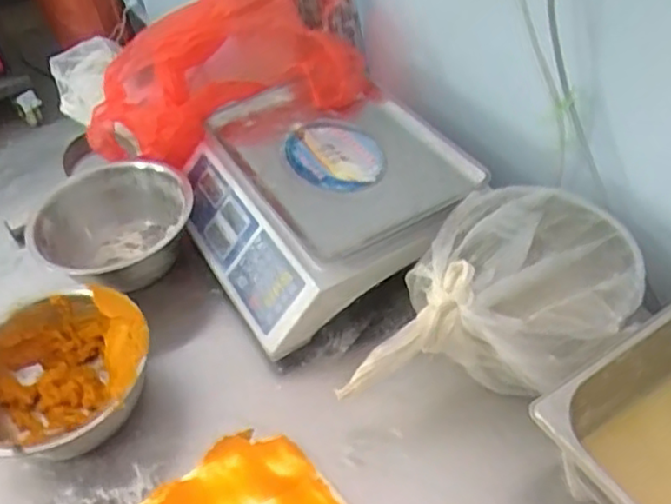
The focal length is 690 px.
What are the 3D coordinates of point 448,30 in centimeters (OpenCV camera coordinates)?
(17.7, -34.6, 107.5)

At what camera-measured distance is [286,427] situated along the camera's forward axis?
74.3cm

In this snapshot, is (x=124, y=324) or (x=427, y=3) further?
(x=427, y=3)

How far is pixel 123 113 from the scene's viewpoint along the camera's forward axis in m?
0.964

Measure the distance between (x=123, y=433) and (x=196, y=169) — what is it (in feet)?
1.149

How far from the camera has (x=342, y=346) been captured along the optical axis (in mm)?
798

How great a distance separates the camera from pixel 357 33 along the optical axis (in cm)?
102.8

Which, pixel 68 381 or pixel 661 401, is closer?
pixel 661 401

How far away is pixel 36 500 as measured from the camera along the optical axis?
0.713 m

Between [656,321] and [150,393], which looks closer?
[656,321]

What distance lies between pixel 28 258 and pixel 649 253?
805 mm

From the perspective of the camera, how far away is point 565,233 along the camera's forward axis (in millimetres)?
697

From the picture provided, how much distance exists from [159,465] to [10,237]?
46.4 cm

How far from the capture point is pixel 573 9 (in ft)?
2.217

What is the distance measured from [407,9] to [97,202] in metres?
0.534

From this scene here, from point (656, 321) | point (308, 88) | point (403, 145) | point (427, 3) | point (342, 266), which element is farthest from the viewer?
point (427, 3)

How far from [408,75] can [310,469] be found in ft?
2.152

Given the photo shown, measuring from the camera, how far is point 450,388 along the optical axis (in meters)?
0.770

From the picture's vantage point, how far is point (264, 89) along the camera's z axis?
95.4cm

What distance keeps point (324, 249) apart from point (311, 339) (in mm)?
103

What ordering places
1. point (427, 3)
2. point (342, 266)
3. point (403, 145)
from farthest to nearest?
1. point (427, 3)
2. point (403, 145)
3. point (342, 266)

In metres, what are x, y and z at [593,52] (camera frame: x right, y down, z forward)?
(0.259, -0.201, 0.691)

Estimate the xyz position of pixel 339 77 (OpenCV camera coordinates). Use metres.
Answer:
(0.005, -0.231, 0.909)
